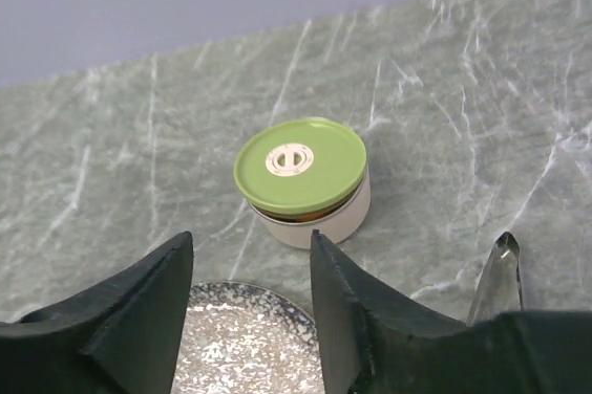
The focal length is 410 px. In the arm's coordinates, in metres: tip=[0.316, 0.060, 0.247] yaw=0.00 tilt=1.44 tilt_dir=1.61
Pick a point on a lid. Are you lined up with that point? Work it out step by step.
Lid: pixel (299, 167)
Going straight down, the gripper lands at: (348, 359)
Error right in the picture ≈ -0.015 m
Error up in the picture ≈ 0.144 m
Picture right, in the arm's axes = (cos(yaw), sin(yaw)) = (cos(0.00), sin(0.00)) = (1.000, 0.000)
Picture up, in the arm's axes = (-sin(yaw), cos(yaw)) = (0.000, 1.000)
Move = error right · picture right + error up · picture up = -0.015 · (1.000, 0.000) + 0.144 · (0.000, 1.000) = (-0.015, 0.144) m
New position = tip + move = (0.316, 0.060) + (-0.015, 0.144) = (0.301, 0.204) m
Distance to move = √((-0.015)² + 0.144²) = 0.145 m
Lined up (within 0.02 m)? 0.145 ≥ 0.02, so no
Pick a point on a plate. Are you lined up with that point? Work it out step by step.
Plate: pixel (248, 387)
Going straight down, the gripper lands at: (348, 359)
Error right in the picture ≈ -0.084 m
Error up in the picture ≈ -0.020 m
Picture right, in the arm's axes = (cos(yaw), sin(yaw)) = (cos(0.00), sin(0.00)) = (1.000, 0.000)
Picture up, in the arm's axes = (-sin(yaw), cos(yaw)) = (0.000, 1.000)
Move = error right · picture right + error up · picture up = -0.084 · (1.000, 0.000) + (-0.020) · (0.000, 1.000) = (-0.084, -0.020) m
New position = tip + move = (0.316, 0.060) + (-0.084, -0.020) = (0.232, 0.040) m
Distance to move = √((-0.084)² + (-0.020)²) = 0.086 m
Lined up (within 0.02 m)? 0.086 ≥ 0.02, so no
